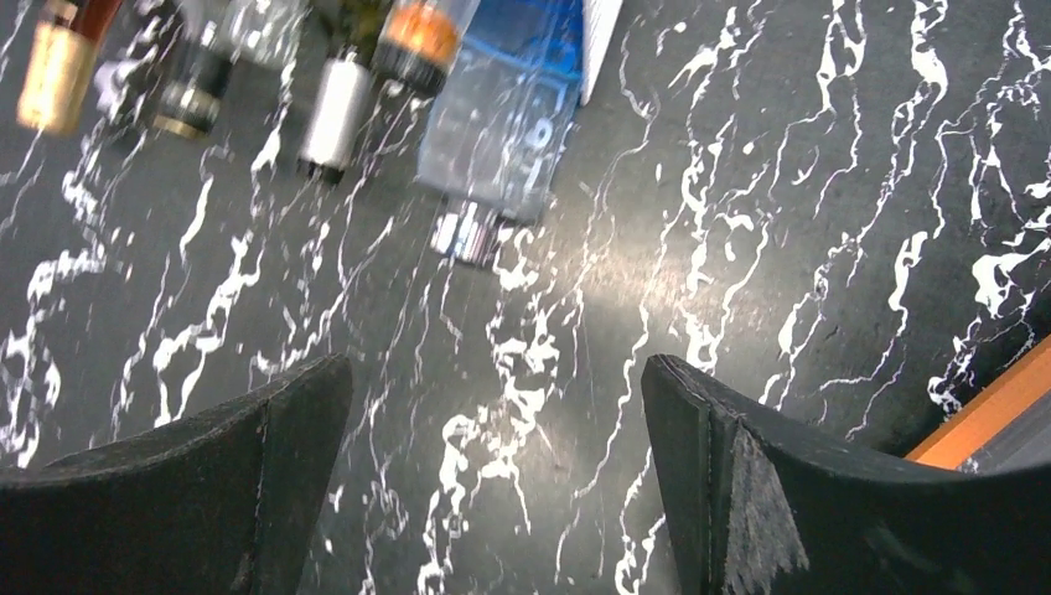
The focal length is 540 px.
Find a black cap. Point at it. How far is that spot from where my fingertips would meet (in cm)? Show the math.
Where the fingertips would meet: pixel (498, 366), depth ≈ 14.9 cm
Black cap: pixel (399, 65), depth ≈ 20.2 cm
Forward = object depth − fingertip depth = 20.2 − 14.9 = 5.3 cm
Right of the fingertips ≈ -4.0 cm
Down from the fingertips ≈ -10.7 cm
Straight-line distance = √(forward² + right² + down²) = √(5.3² + (-4.0)² + (-10.7)²) = 12.6 cm
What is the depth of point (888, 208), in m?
0.341
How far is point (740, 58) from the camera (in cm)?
34.6
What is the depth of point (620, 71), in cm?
35.2
